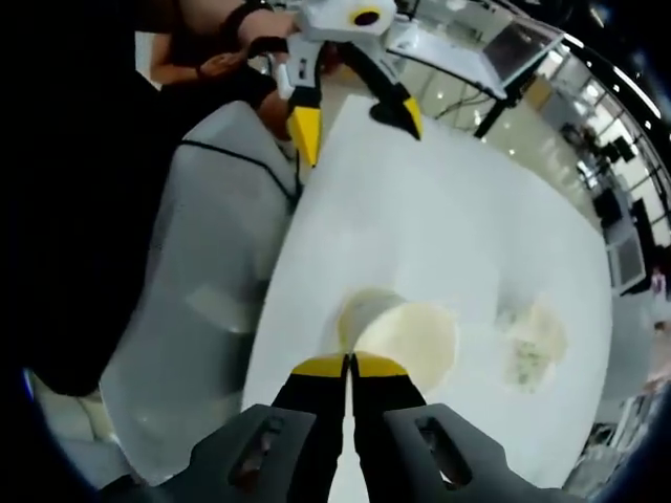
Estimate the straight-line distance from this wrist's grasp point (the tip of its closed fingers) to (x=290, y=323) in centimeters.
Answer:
15.2

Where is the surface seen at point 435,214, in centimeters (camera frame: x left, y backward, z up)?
(-14.2, -33.3, 6.5)

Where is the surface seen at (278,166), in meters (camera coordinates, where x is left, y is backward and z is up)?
(0.089, -0.264, 0.116)

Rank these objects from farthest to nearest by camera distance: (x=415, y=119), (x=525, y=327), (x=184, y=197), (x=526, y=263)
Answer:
1. (x=526, y=263)
2. (x=525, y=327)
3. (x=415, y=119)
4. (x=184, y=197)

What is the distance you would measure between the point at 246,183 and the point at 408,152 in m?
0.290

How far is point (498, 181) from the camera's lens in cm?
39.2

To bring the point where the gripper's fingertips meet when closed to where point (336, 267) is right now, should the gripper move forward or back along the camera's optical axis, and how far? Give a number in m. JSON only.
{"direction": "forward", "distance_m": 0.157}

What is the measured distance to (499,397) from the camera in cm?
25.0

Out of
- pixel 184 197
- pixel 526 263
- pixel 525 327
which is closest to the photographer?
pixel 184 197

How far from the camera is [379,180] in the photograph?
0.338 metres

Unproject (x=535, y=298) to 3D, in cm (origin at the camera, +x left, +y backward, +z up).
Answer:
(-37.1, -31.5, -8.5)

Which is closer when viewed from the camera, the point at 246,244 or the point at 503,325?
the point at 246,244

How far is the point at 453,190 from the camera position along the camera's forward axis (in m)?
0.357

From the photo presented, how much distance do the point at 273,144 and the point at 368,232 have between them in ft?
0.576

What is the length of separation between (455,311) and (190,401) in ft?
1.247

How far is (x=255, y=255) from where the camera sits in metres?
0.269

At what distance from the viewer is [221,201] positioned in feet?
0.674

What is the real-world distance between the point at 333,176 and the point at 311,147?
0.598 ft

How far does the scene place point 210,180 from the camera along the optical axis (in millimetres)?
186

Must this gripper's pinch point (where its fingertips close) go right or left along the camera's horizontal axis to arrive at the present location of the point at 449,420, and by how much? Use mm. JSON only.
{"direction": "right", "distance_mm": 20}

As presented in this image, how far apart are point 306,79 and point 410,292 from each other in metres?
0.273

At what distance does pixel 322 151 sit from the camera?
0.345 meters

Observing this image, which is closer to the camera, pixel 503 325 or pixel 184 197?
pixel 184 197

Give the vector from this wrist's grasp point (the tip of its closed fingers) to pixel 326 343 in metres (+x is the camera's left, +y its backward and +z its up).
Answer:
(0.036, -0.126, -0.051)

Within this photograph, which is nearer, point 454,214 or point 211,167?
point 211,167

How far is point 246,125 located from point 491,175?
472mm

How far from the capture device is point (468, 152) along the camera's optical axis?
0.404 metres
